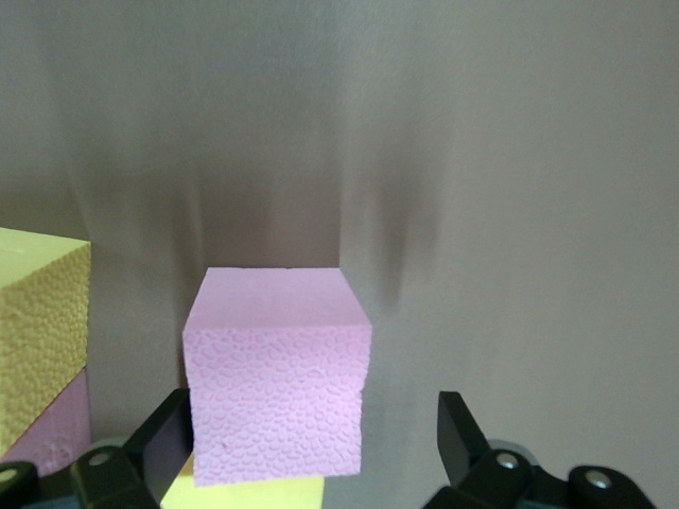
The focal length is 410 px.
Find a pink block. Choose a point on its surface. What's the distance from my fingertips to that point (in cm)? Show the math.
Where the fingertips would meet: at (317, 414), depth ≈ 16.4 cm
Pink block: at (277, 338), depth ≈ 12.1 cm
Ahead = object depth - fingertip depth = 12.1 - 16.4 = -4.3 cm
Right of the fingertips ≈ -0.9 cm
Down from the fingertips ≈ -3.9 cm
Distance = √(ahead² + right² + down²) = √((-4.3)² + (-0.9)² + (-3.9)²) = 5.9 cm
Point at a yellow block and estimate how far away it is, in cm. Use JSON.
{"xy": [44, 267], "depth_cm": 14.2}
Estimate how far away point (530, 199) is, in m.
0.195
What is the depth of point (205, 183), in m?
0.174
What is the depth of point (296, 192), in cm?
18.0
